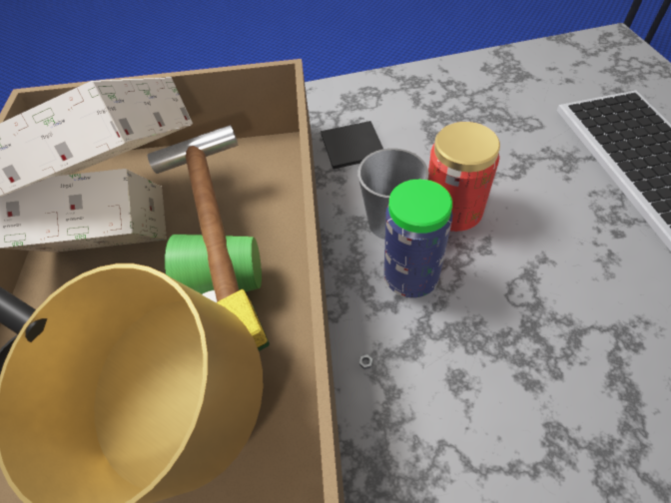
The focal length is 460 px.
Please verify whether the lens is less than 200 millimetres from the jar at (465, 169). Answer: no
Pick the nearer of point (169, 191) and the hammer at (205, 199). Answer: Of the hammer at (205, 199) and point (169, 191), the one nearer the lens is the hammer at (205, 199).
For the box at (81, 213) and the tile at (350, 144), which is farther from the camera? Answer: As for the box at (81, 213) and the tile at (350, 144), the farther away is the tile.
